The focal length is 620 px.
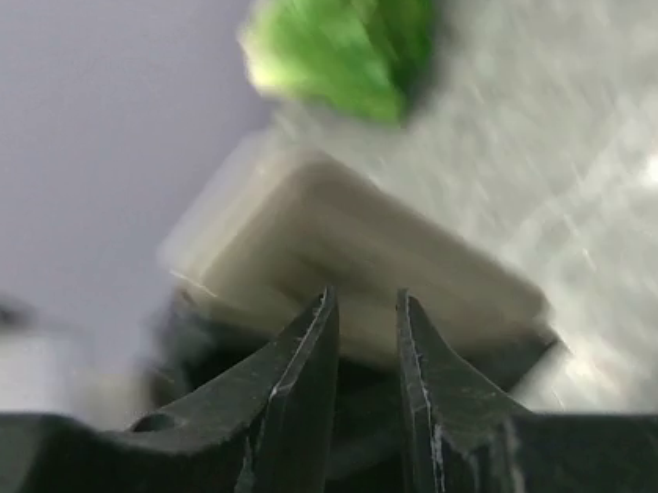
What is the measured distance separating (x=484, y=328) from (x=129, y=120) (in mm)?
488

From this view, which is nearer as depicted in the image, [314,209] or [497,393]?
[497,393]

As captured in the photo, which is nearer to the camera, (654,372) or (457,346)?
(457,346)

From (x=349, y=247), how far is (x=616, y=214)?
0.748 feet

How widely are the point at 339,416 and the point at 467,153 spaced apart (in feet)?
0.888

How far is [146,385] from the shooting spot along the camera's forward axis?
0.192 m

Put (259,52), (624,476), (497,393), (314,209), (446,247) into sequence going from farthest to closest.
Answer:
(259,52)
(446,247)
(314,209)
(497,393)
(624,476)

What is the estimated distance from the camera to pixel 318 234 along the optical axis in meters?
0.144

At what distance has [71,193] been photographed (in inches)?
23.57

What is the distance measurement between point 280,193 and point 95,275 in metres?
0.557

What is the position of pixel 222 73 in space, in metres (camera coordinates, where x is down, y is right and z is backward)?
(-0.172, -0.105, -0.619)

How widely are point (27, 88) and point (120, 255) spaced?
0.599 ft

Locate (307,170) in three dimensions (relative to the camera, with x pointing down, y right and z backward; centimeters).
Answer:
(-1.7, -0.5, -13.6)

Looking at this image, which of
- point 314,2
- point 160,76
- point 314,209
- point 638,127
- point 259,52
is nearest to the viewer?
point 314,209

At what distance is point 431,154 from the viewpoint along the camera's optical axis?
1.439ft

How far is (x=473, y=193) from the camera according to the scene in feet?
1.319

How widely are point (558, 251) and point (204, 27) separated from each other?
40.9 centimetres

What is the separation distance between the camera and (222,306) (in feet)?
0.484

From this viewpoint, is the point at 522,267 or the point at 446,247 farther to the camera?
the point at 522,267

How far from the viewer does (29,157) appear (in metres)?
0.567

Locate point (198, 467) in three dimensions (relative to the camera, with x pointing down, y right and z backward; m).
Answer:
(0.020, -0.012, -0.058)

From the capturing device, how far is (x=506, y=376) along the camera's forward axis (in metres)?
0.198

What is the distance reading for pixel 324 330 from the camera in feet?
0.425
